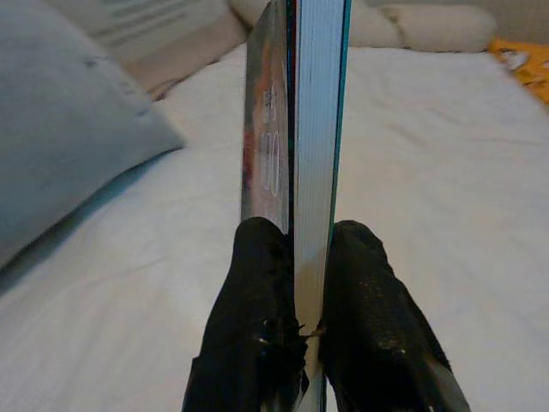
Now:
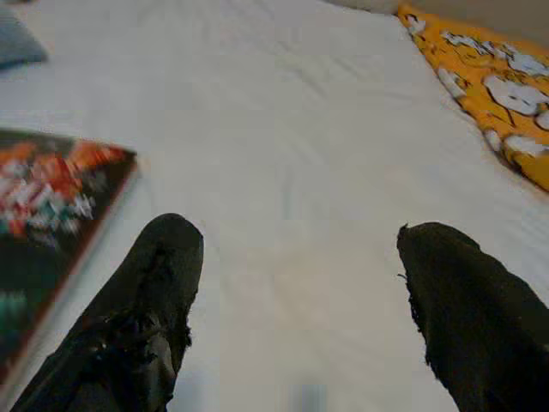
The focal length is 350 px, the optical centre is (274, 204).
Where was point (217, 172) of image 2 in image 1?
hidden
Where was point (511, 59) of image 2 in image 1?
out of view
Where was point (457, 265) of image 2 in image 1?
on the gripper
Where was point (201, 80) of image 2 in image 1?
hidden
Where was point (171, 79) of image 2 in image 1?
hidden
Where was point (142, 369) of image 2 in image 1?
on the gripper
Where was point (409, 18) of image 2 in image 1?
[506, 53]
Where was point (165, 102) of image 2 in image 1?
hidden
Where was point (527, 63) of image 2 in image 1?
out of view
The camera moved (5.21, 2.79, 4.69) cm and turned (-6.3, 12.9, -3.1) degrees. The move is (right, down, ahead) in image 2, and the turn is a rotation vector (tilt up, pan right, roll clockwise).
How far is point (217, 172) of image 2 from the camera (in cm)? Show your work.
In image 1: hidden, so can't triangulate
Depth by eye ≈ 34.4 cm
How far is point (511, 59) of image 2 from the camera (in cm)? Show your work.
In image 1: out of view, so can't triangulate
Depth by eye ≈ 87.9 cm
